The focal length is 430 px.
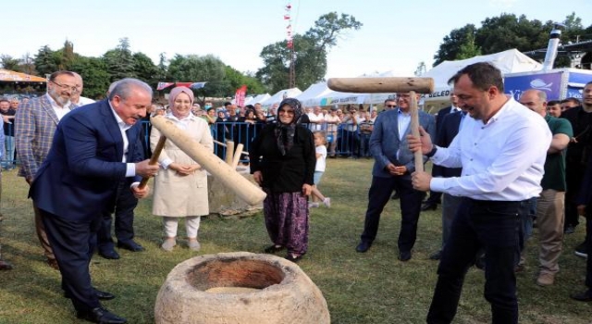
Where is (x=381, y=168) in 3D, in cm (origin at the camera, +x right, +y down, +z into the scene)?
(95, 7, 472)

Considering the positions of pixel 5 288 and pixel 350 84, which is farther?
pixel 5 288

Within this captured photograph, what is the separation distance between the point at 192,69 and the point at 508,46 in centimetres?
3576

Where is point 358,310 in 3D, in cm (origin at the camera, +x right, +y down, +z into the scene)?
(51, 122, 351)

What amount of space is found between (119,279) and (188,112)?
6.01ft

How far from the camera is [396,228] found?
238 inches

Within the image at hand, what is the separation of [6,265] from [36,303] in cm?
96

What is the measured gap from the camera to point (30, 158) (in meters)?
4.03

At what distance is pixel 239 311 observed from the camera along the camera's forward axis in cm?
214

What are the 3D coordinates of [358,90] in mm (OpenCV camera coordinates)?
(441, -506, 3010)

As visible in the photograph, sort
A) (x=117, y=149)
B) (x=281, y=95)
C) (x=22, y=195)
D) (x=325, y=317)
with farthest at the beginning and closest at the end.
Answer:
(x=281, y=95) > (x=22, y=195) > (x=117, y=149) > (x=325, y=317)

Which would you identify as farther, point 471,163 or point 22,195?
point 22,195

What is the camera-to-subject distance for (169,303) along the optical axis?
229 centimetres

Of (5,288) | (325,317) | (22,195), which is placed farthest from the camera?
(22,195)

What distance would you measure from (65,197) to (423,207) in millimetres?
5688

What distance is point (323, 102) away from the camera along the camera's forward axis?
20.0 metres

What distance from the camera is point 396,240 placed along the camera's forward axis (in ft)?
18.0

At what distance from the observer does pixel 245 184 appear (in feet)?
7.14

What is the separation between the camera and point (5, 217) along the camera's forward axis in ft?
19.7

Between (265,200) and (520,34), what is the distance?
41.9 m

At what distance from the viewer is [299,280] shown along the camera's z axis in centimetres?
248

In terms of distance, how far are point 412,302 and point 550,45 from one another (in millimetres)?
8087
